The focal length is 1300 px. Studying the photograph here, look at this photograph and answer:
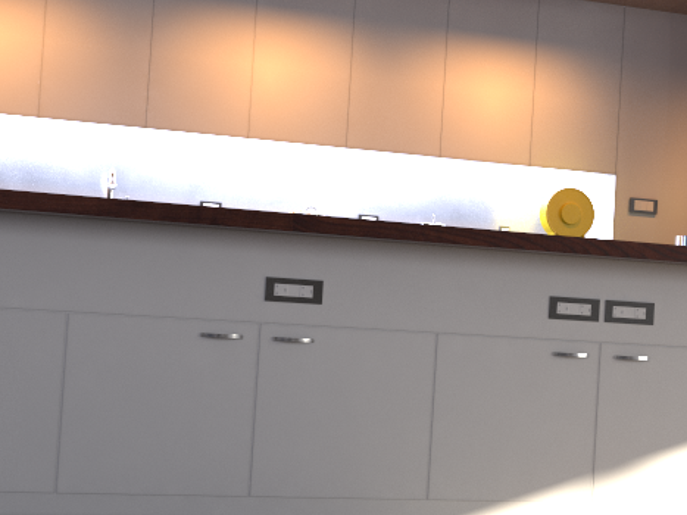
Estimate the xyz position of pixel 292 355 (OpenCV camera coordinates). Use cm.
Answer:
(-14, 27, 367)

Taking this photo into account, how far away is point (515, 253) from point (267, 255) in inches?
29.1

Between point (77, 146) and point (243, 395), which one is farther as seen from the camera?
point (77, 146)

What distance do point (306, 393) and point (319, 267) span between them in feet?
1.18

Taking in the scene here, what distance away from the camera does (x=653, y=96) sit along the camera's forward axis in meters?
6.85

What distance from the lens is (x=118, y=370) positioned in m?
3.56

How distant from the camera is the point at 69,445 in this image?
3.53 m

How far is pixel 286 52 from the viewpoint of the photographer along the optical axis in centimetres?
642

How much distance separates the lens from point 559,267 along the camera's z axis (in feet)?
12.7

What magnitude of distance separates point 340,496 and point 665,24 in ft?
13.5

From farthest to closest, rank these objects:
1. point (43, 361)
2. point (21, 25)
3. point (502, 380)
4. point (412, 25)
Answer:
point (412, 25)
point (21, 25)
point (502, 380)
point (43, 361)

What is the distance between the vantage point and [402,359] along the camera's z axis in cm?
374

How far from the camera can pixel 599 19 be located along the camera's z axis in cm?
680

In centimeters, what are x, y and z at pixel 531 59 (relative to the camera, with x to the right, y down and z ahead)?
(97, -102, 671)

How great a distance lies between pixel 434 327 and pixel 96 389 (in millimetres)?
963

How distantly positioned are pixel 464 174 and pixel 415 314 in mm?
3180

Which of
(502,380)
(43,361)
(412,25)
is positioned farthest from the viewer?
(412,25)

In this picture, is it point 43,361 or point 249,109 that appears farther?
point 249,109

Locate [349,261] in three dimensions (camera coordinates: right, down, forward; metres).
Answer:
(0.02, 0.01, 3.71)

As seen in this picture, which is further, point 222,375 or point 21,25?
point 21,25

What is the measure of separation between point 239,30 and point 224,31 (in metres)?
0.07

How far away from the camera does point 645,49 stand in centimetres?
685

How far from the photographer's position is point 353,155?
6717 millimetres
